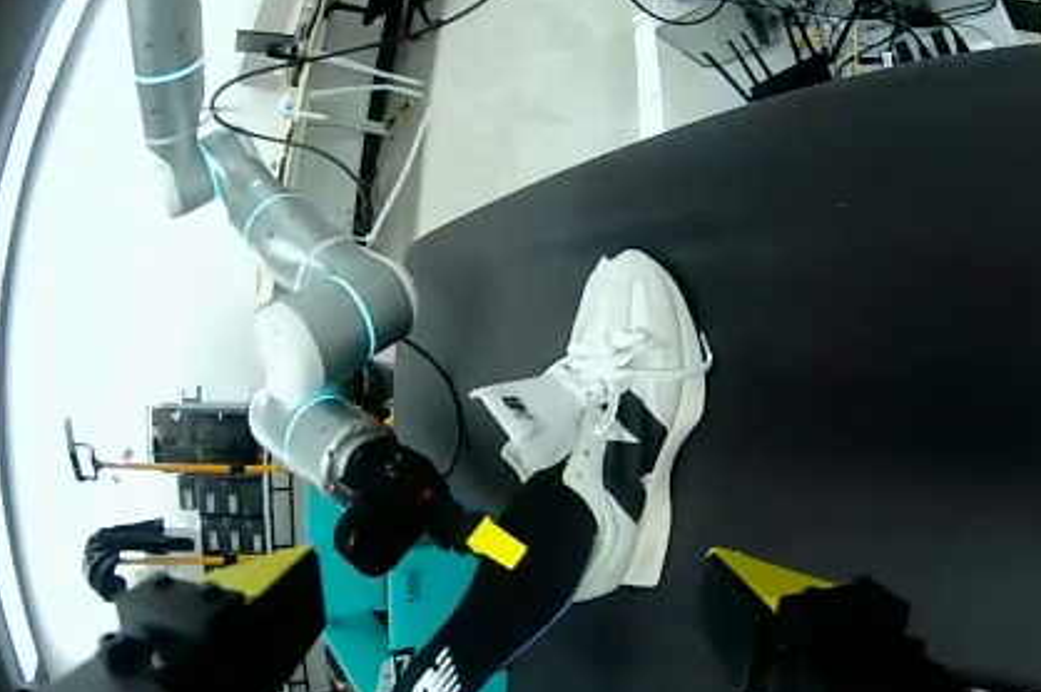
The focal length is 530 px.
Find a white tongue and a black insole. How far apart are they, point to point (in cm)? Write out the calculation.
White tongue: at (534, 409), depth ≈ 34.9 cm
Black insole: at (506, 608), depth ≈ 35.0 cm
Difference across the image ≈ 14.6 cm
Depth difference = 35.0 - 34.9 = 0.1 cm
Distance = sqrt(difference across the image^2 + depth difference^2) = sqrt(14.6^2 + 0.1^2) = 14.6 cm
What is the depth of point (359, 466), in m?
0.445
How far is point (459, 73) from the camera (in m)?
2.482
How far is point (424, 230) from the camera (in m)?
2.713
